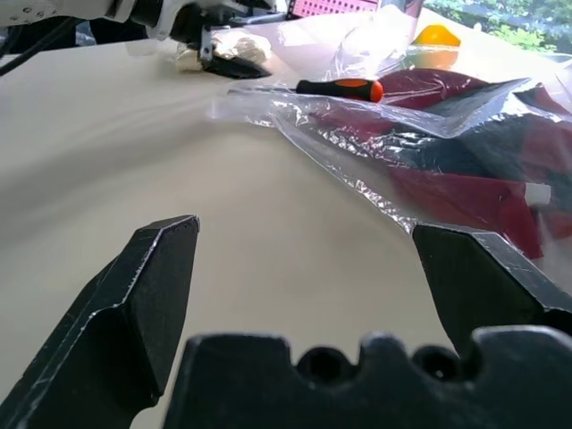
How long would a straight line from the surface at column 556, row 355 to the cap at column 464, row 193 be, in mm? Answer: about 223 mm
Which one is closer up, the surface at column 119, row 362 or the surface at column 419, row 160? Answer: the surface at column 119, row 362
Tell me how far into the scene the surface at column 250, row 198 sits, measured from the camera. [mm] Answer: about 288 mm
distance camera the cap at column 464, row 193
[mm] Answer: about 248 mm
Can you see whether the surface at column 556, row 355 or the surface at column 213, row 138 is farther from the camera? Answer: the surface at column 213, row 138
